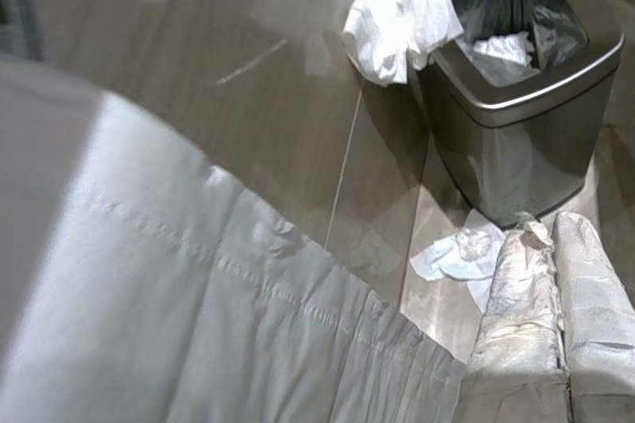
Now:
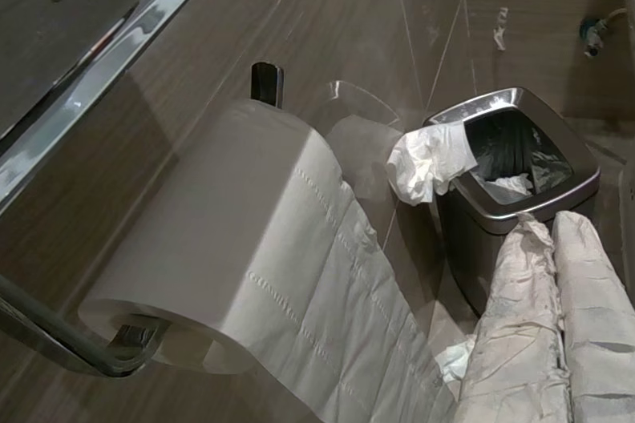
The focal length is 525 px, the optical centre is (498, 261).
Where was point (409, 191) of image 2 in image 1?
[376, 69]
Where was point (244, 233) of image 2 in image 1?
out of view
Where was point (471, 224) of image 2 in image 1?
[457, 109]
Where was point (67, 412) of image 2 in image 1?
out of view
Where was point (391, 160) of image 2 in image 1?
[349, 27]
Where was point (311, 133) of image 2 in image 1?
[106, 101]
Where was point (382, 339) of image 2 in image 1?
[329, 350]
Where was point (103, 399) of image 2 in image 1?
out of view
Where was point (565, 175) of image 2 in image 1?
[577, 42]
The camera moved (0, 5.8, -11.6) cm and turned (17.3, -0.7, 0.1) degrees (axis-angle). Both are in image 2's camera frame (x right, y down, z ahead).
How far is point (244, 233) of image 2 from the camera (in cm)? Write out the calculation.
Match in image 1: out of view, so can't triangulate
Estimated depth ≈ 19.8 cm
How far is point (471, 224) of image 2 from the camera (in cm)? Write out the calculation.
Match in image 1: (457, 109)
Lens distortion: small
Corrected for the turn = (457, 109) rotated by (-17.3, 0.7, -0.1) degrees = (465, 272)
Disparity in y = 272 − 224 = 48 px
Pixels from centre = 272 − 261 = 11 px
Depth = (focal length × move down − pixels from centre × move ahead) ÷ disparity = (525 × 5.8 − 11 × (-11.6)) ÷ 48 = (3045 − (-127.6)) ÷ 48 = 3172.6 ÷ 48 = 66.1 cm
